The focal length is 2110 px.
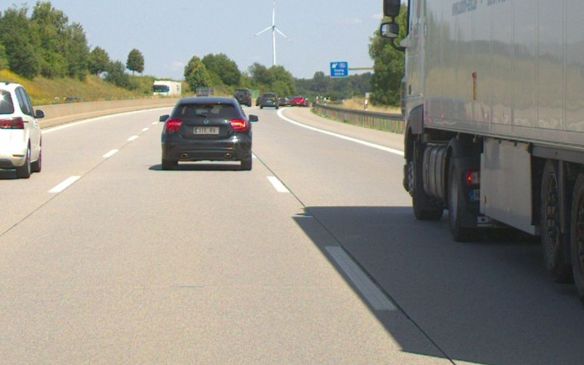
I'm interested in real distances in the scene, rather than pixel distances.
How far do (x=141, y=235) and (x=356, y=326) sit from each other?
8468mm

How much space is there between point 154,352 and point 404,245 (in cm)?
891

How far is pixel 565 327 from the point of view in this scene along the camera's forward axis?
1371 cm

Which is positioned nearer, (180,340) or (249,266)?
(180,340)

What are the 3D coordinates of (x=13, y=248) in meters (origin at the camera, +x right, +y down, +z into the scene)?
(-2.65, 0.62, 20.02)

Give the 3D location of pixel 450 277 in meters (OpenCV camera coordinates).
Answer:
(1.30, 0.77, 17.33)

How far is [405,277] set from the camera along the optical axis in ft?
56.6

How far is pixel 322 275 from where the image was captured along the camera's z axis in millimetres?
17451

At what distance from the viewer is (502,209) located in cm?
1982

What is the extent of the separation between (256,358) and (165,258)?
7.29 metres

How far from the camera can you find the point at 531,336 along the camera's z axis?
13254 mm

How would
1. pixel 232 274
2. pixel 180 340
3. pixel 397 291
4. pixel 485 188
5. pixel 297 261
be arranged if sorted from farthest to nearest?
pixel 485 188 → pixel 297 261 → pixel 232 274 → pixel 397 291 → pixel 180 340

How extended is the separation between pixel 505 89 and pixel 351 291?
3183mm

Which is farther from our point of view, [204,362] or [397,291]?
[397,291]

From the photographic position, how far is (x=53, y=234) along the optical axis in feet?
71.9

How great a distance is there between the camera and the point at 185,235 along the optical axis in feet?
72.2

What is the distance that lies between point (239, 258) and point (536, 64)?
377cm

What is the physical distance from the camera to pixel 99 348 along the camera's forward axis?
41.0 ft

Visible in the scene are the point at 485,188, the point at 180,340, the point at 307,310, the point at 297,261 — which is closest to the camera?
the point at 180,340

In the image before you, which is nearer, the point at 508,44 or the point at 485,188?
the point at 508,44

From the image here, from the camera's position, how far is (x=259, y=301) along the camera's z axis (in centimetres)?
1529

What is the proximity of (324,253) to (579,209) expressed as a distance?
4.50 metres

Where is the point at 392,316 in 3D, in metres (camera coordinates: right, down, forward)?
(0.68, 0.90, 14.32)
